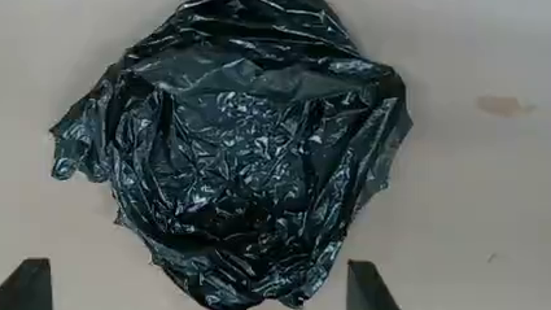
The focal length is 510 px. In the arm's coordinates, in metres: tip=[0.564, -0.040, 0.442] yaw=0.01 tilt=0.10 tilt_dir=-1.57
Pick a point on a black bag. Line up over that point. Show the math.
Black bag: pixel (243, 131)
Where the gripper would land: (226, 83)
Error right in the picture ≈ 0.017 m
Error up in the picture ≈ -0.081 m
Picture right, in the arm's axes = (cos(yaw), sin(yaw)) = (cos(0.01), sin(0.01)) = (1.000, 0.010)
Picture up, in the arm's axes = (-sin(yaw), cos(yaw)) = (-0.010, 1.000)
Move = error right × picture right + error up × picture up = 0.017 × (1.000, 0.010) + (-0.081) × (-0.010, 1.000) = (0.018, -0.081) m
New position = tip + move = (0.564, -0.040) + (0.018, -0.081) = (0.582, -0.121) m
Length of the move = √(0.018² + (-0.081)²) = 0.083 m
Lined up already (within 0.02 m)? 0.083 ≥ 0.02, so no
